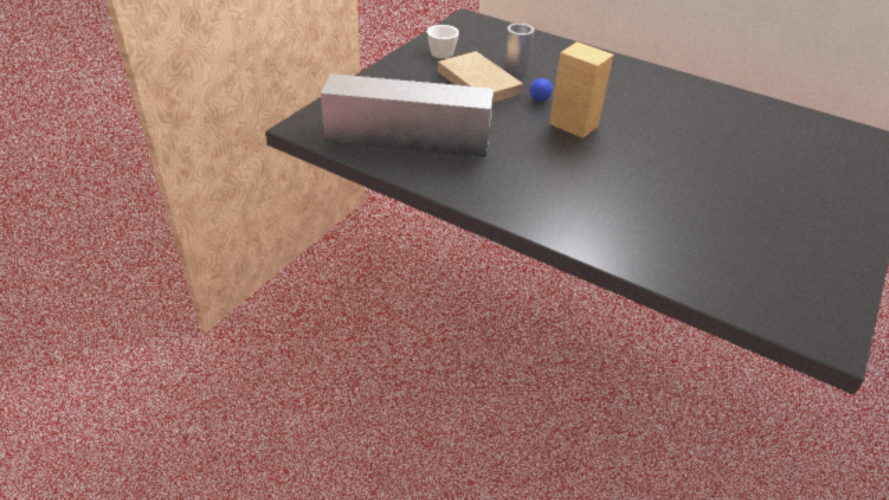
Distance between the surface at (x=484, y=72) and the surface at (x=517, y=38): 86mm
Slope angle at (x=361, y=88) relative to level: 0 deg
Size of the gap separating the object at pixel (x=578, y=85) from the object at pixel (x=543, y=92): 36mm
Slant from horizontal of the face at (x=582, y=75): 90 deg
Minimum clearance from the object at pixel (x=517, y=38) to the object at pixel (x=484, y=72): 27mm
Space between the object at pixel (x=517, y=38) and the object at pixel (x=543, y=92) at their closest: 76mm
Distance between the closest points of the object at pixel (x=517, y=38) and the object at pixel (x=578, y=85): 146mm
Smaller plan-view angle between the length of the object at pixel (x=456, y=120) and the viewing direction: 85 deg
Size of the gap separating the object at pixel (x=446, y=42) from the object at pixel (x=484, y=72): 33mm
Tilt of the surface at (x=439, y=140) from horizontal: 90 deg
